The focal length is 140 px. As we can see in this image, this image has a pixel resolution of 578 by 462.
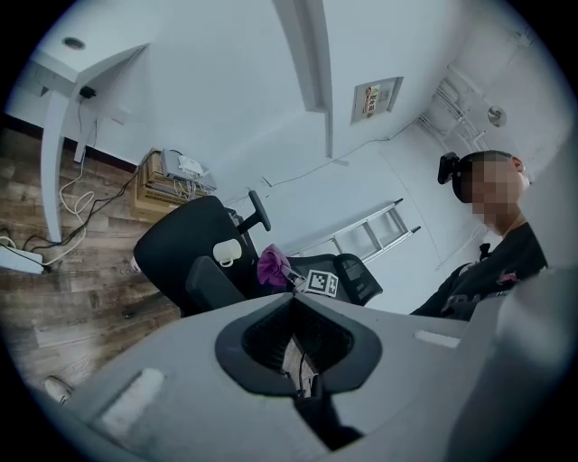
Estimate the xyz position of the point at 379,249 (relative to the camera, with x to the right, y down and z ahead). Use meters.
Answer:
(0.862, 0.226, 1.179)

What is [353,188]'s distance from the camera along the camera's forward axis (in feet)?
4.738

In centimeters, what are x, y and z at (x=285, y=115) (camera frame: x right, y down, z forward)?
(-3.6, -83.8, 86.1)

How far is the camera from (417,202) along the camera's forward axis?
127.1 cm

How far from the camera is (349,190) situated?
4.757 feet

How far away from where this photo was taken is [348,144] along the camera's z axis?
4.291 feet

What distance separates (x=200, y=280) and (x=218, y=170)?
1.133 m

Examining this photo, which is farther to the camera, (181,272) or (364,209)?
(364,209)

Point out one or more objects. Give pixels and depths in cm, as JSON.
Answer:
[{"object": "black chair seat", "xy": [172, 248], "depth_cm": 32.6}, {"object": "pale cup", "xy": [228, 253], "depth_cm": 49.6}, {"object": "purple cloth", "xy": [272, 267], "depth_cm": 48.9}, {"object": "ladder", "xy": [370, 230], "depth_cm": 124.3}]

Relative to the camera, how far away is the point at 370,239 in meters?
1.307

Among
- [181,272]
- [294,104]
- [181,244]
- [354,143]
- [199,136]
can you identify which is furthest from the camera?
[354,143]

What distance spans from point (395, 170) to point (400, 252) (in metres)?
0.982

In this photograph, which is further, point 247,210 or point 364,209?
point 247,210

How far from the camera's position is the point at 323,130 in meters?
1.105

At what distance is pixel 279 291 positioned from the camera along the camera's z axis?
19.13 inches

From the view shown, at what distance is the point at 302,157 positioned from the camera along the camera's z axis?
52.40 inches

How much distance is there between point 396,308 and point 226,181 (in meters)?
2.297

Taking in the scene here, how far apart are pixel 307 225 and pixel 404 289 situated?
1357 mm
